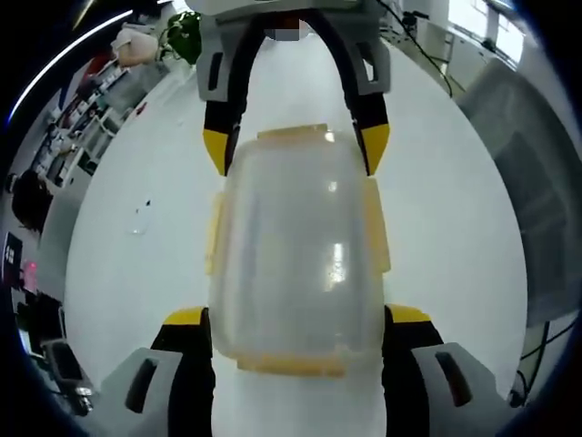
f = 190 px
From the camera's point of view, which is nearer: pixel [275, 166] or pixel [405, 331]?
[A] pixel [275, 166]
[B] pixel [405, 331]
B

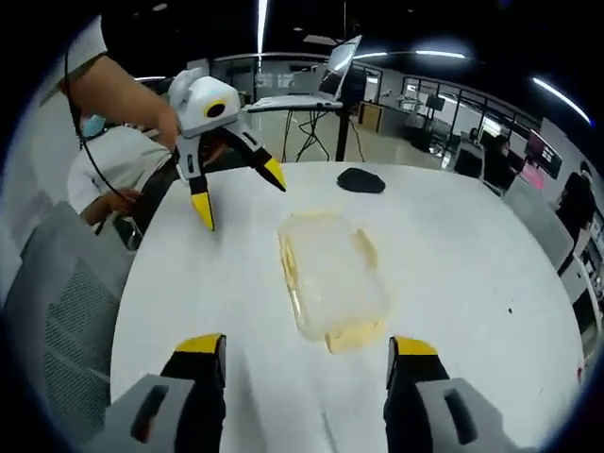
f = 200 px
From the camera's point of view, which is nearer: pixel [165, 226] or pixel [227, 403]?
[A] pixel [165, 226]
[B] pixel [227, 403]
B

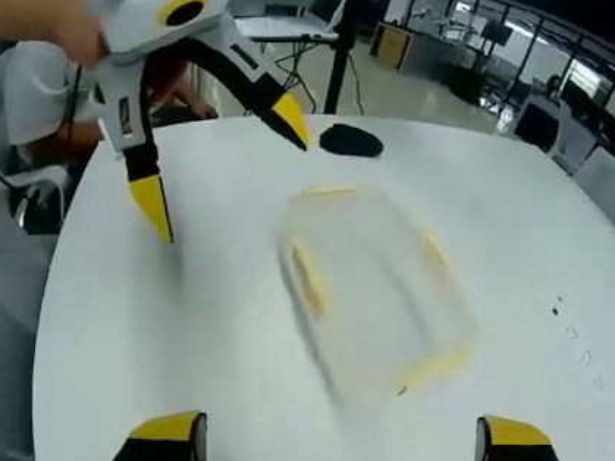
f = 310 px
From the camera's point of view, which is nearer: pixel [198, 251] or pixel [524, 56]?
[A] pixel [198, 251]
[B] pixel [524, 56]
A

